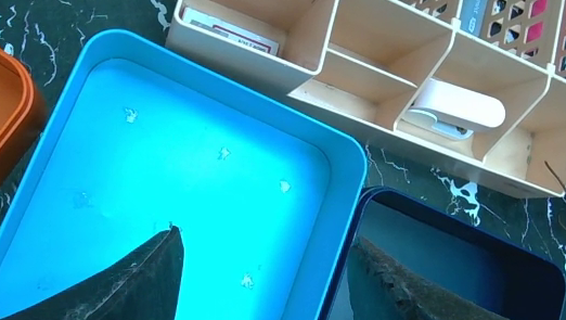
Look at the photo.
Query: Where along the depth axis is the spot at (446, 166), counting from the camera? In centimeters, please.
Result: Around 37.3 cm.
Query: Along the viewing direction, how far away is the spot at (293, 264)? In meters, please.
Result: Around 0.335 m.
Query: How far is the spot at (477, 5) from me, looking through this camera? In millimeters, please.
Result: Around 396 mm.
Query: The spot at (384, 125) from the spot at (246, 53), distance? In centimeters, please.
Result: Around 13.0 cm.
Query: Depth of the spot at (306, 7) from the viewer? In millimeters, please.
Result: Around 313 mm.
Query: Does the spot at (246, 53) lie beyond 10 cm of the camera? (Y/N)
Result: Y.
